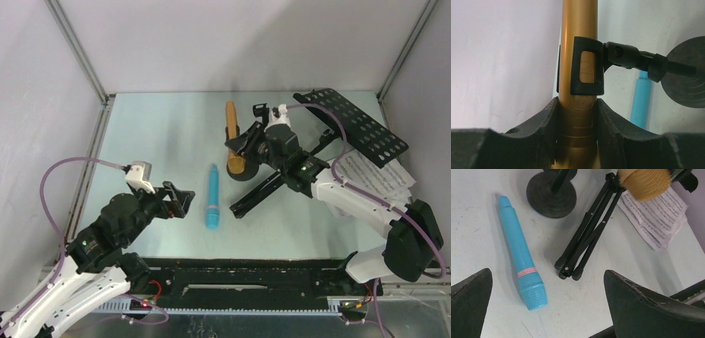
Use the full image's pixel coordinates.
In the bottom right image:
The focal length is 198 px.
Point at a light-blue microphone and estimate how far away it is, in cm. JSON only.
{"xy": [522, 259], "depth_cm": 35.7}
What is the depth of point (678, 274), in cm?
58.3
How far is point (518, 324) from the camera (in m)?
0.35
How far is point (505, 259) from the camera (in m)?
0.38
